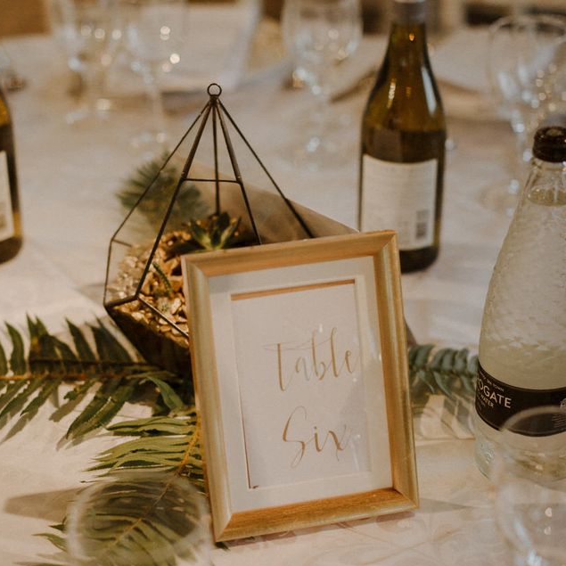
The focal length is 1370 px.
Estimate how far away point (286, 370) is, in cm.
92.8
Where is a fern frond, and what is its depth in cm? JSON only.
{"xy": [35, 375], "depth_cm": 109.2}
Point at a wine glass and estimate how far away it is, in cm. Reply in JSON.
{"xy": [138, 550], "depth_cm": 81.6}
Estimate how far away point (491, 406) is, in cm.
96.3
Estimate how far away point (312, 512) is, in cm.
92.7
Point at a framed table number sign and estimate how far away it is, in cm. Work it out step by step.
Location: (302, 381)
Endpoints: (294, 242), (307, 526)
Size in the image = sqrt((307 - 294)**2 + (526 - 242)**2) = 284 px
Actual size ~ 19.2 cm
Distance from the camera = focal length * actual size / size in the image = 1370 * 19.2 / 284 = 92.6 cm
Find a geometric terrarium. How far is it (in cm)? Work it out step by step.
Location: (186, 224)
Endpoints: (130, 339), (242, 135)
Size in the image = sqrt((242 - 130)**2 + (339 - 135)**2) = 233 px
Actual size ~ 18.0 cm
Distance from the camera = focal length * actual size / size in the image = 1370 * 18.0 / 233 = 105.8 cm
